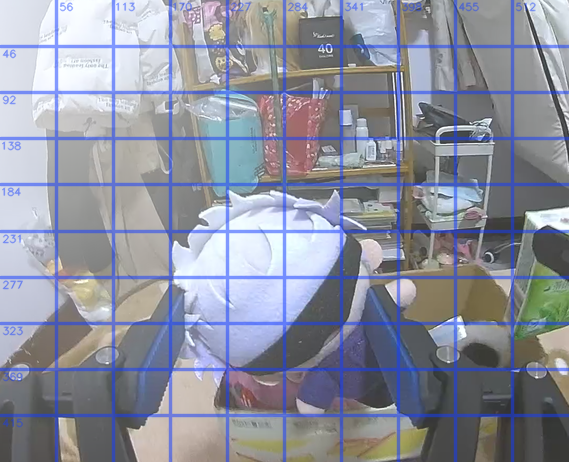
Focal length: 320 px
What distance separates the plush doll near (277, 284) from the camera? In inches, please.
3.8
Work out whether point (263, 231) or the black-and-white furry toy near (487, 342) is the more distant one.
black-and-white furry toy near (487, 342)
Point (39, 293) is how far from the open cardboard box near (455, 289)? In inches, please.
49.5
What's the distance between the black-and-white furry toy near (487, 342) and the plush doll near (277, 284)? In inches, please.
9.3
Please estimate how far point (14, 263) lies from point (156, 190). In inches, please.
23.5
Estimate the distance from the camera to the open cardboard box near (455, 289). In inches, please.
12.1
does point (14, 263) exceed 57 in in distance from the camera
No
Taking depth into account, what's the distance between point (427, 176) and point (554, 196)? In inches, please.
35.3
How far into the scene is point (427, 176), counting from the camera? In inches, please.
39.1
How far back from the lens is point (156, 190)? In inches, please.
42.5
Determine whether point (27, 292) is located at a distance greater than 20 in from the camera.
Yes
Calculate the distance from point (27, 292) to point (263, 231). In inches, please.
47.6
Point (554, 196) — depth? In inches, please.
47.1
